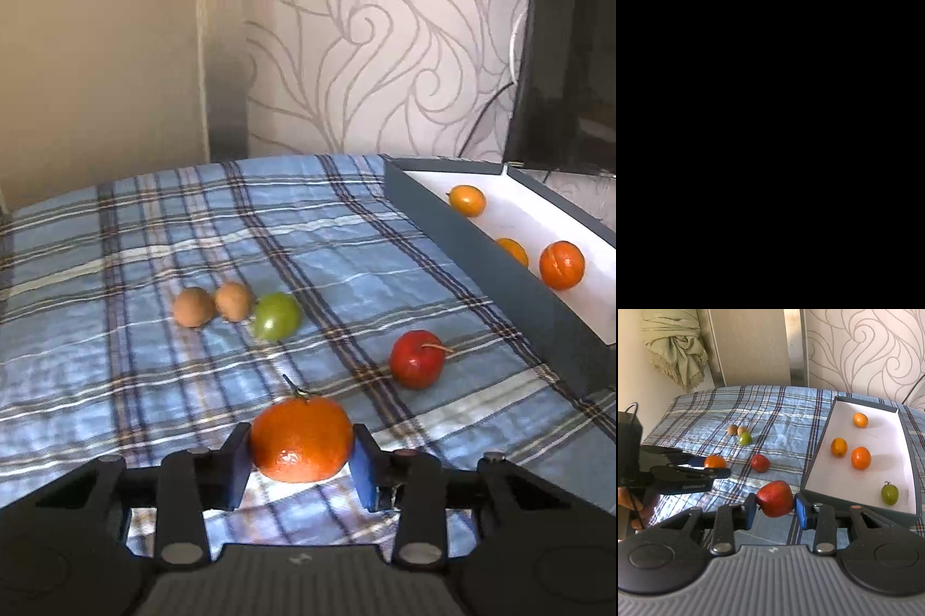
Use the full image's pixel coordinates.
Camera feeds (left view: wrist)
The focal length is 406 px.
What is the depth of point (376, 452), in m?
0.115
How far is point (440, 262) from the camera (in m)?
0.306
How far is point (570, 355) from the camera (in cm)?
19.8
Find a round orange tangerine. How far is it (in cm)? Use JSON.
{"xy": [302, 439], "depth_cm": 12.8}
